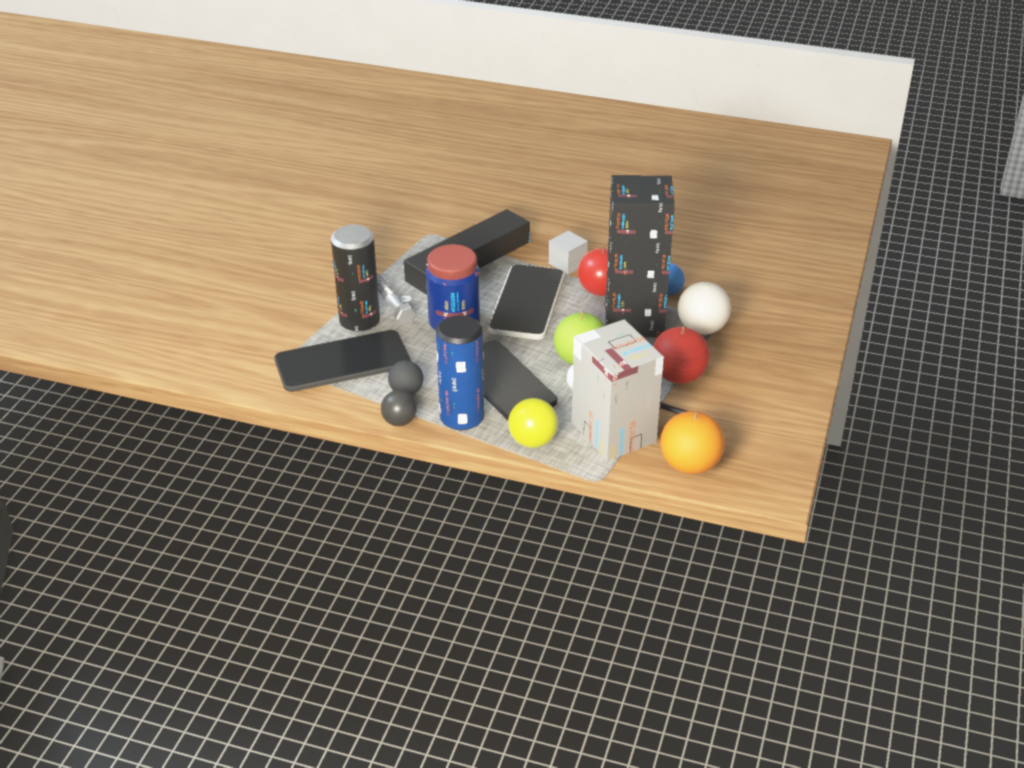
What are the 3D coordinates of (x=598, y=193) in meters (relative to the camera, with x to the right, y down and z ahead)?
(0.128, -0.282, 2.051)

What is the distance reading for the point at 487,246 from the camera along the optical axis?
74.10 inches

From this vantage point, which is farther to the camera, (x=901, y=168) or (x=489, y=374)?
(x=901, y=168)

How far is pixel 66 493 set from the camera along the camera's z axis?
8.134 feet

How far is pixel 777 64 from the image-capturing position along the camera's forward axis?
7.095 ft

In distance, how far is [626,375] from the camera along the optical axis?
151.8 cm

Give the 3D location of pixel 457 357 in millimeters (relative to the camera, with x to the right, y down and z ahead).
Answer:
(-61, -30, 1556)

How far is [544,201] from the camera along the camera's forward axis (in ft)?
6.674

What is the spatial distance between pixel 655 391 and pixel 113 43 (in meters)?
1.392

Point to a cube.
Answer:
[567, 251]

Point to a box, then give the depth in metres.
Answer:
[639, 251], 1.688 metres

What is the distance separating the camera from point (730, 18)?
405.6 centimetres

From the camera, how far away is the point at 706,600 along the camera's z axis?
2274 millimetres

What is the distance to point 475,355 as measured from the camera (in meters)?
1.563

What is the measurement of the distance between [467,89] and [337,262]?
70.3 cm

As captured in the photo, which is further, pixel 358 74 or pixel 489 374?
pixel 358 74

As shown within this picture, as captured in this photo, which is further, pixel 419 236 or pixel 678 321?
pixel 419 236

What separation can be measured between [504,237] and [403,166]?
0.974ft

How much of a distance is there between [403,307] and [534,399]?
279mm
